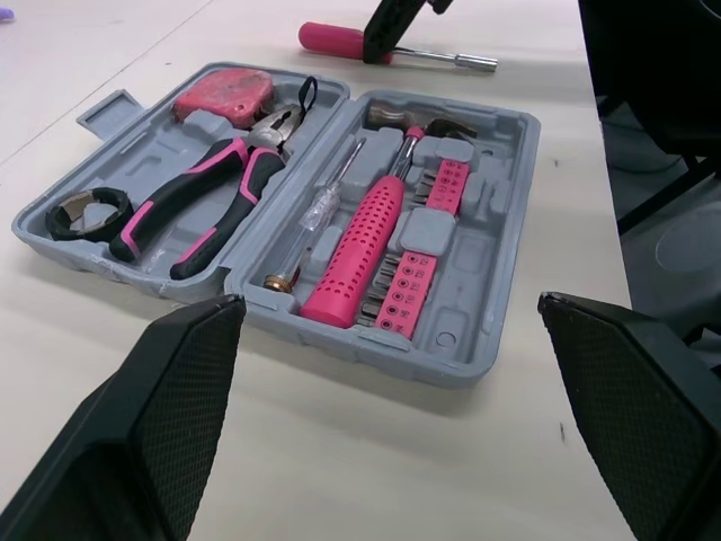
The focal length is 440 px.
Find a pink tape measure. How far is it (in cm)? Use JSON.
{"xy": [227, 92], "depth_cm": 30.1}
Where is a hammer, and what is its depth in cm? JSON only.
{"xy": [361, 241], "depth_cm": 20.9}
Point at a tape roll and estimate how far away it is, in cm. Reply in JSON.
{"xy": [85, 213], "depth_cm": 23.8}
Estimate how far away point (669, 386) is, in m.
0.06
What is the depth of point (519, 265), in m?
0.23
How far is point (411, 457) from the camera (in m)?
0.16
